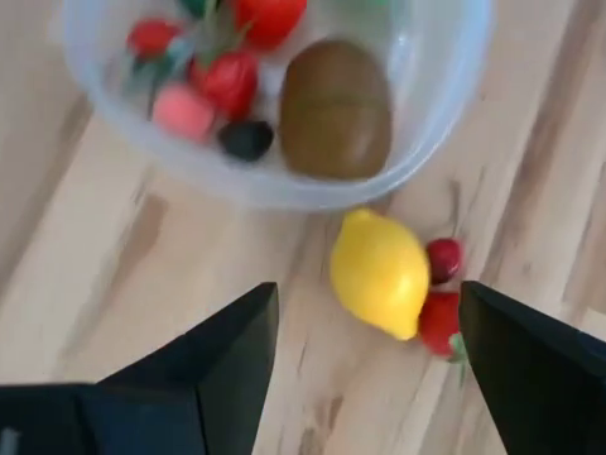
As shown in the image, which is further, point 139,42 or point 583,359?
point 139,42

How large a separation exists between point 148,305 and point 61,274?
0.05 metres

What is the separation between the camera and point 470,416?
0.20 m

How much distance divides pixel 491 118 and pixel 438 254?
3.35 inches

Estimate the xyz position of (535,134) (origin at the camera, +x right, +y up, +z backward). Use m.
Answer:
(0.127, 0.051, -0.214)

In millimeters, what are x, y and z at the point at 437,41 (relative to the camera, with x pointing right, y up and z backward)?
(74, 103, -221)

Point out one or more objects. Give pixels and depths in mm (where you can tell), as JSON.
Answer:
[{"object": "brown kiwi", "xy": [335, 111], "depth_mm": 164}, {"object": "small dark berry", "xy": [246, 139], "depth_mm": 190}, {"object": "yellow lemon", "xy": [379, 274], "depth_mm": 167}, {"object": "clear tupperware tub", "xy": [453, 76]}]

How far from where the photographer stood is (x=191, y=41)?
19.1 cm

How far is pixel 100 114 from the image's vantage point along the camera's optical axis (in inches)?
8.62

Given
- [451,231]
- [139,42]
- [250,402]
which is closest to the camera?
[250,402]

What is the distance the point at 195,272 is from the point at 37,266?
0.08 meters

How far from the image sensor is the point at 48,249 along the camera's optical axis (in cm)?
21.3

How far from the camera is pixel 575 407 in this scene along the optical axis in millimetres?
59

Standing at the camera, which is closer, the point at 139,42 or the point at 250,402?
the point at 250,402

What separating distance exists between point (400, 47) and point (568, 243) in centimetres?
13.9

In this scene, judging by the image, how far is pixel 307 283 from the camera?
0.21m

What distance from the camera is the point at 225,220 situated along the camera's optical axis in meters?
0.21

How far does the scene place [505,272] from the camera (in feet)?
0.68
